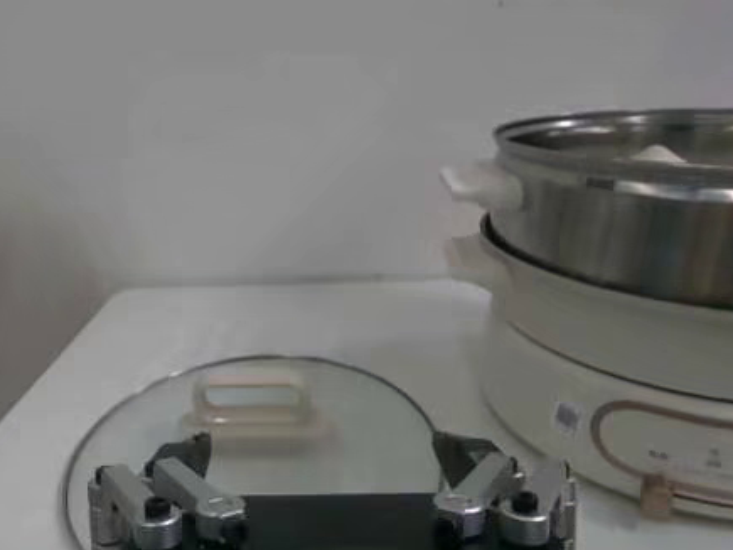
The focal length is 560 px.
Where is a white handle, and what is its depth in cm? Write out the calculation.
Location: (482, 184)
Opposite edges: (445, 185), (519, 185)
Apparent size = 519 - 445 = 74 px
True size ~ 4.8 cm
Depth = focal length * true size / apparent size = 560 * 4.8 / 74 = 36.3 cm
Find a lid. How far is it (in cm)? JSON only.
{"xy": [317, 431], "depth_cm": 41.0}
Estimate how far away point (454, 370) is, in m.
0.53
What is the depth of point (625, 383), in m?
0.33
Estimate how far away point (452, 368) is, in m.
0.53
